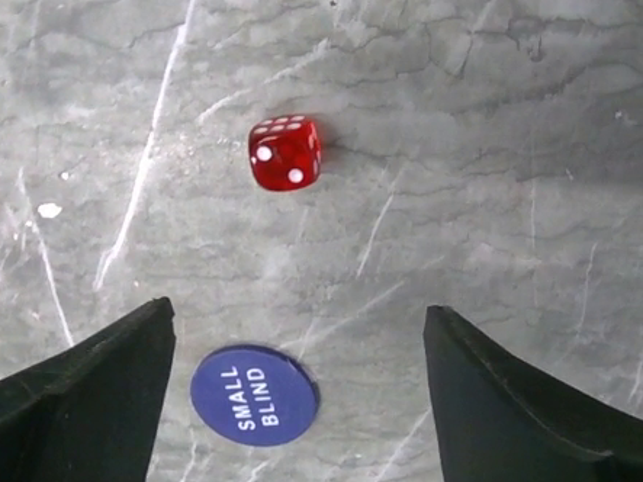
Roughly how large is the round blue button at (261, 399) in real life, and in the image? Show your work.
Physical size: about 4.8 cm
Edges: (198, 368), (311, 424)
Size in the image = sqrt((311 - 198)^2 + (424 - 368)^2) = 126 px
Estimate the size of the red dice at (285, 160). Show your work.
Physical size: about 2.0 cm
Edges: (281, 116), (288, 188)
Size in the image = sqrt((288 - 281)^2 + (188 - 116)^2) = 72 px
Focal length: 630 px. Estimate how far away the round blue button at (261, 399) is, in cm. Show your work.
Depth = focal length * physical size / size in the image = 630 * 4.8 / 126 = 24.0 cm
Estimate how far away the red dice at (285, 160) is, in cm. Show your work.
Depth = focal length * physical size / size in the image = 630 * 2.0 / 72 = 17.5 cm
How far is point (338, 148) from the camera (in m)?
0.19
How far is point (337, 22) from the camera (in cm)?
17.3
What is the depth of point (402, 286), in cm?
21.0
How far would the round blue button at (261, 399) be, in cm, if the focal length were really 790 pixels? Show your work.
Depth = focal length * physical size / size in the image = 790 * 4.8 / 126 = 30.1 cm
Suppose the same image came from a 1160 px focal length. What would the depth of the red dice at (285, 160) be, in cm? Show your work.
Depth = focal length * physical size / size in the image = 1160 * 2.0 / 72 = 32.2 cm
